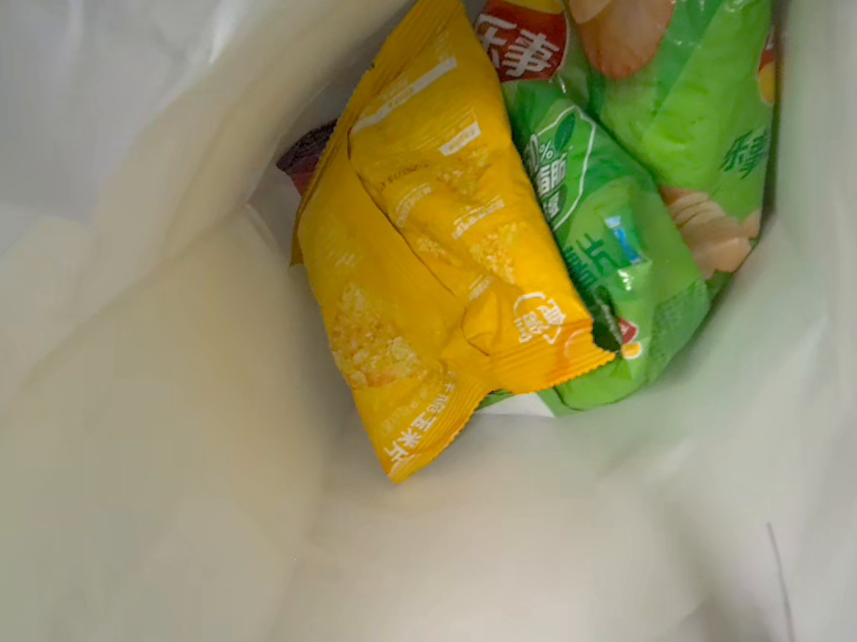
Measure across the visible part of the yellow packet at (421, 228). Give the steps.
True span ≈ 9.0 cm
Edges: (308, 276), (529, 184)
Apparent span = √((529 − 308)² + (276 − 184)²) = 239 px
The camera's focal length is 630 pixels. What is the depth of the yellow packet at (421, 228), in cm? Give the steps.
Depth = focal length × true span ÷ apparent span = 630 × 9.0 ÷ 239 = 23.7 cm
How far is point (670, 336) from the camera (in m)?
0.216
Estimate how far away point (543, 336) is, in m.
0.213
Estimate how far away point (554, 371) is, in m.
0.219
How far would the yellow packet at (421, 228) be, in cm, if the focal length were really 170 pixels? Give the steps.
Depth = focal length × true span ÷ apparent span = 170 × 9.0 ÷ 239 = 6.4 cm
